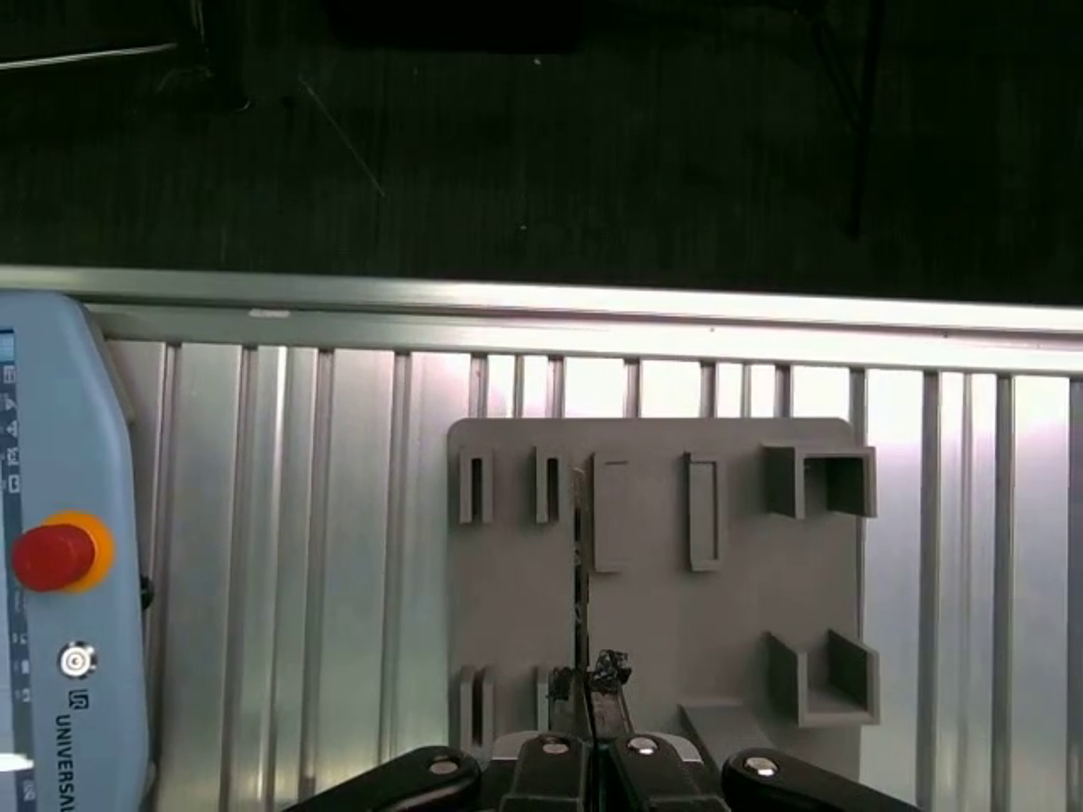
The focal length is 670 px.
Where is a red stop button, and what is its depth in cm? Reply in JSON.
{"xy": [54, 554], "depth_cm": 28.4}
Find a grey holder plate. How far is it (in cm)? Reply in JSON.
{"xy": [723, 533], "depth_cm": 32.7}
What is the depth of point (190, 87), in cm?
112.7
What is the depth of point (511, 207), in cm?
112.6
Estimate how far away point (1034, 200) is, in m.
1.139
